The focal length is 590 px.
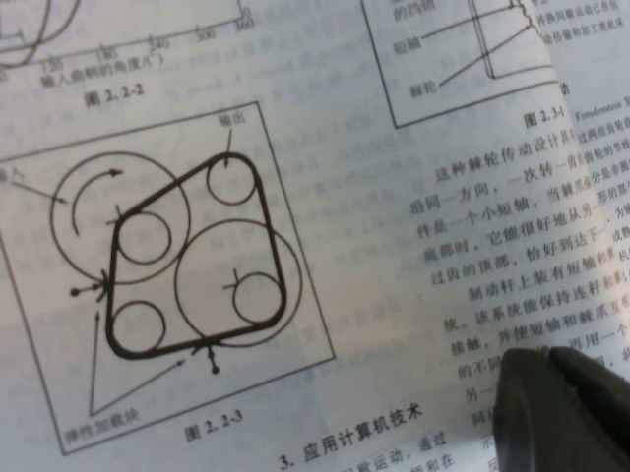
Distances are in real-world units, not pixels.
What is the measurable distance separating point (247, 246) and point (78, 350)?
0.034 metres

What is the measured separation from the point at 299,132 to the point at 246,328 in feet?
0.123

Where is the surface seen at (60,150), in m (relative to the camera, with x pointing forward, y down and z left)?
(0.104, -0.016, 0.044)

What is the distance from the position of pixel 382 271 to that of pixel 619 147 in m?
0.058

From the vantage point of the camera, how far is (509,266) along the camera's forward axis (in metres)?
0.116

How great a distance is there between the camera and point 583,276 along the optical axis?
0.118 m

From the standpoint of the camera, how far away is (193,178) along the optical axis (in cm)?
10.7

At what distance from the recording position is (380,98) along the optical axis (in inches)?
4.47

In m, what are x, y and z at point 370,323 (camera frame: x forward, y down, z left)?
(0.111, 0.015, -0.011)

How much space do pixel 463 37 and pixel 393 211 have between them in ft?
0.124

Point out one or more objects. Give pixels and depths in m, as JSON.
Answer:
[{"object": "polygon belt diagram", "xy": [197, 286], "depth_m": 0.106}]

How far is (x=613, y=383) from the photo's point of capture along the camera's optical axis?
3.71 inches

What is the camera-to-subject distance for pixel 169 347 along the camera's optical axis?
0.345 ft

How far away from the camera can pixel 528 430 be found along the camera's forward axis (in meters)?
0.086

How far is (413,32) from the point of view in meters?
0.116
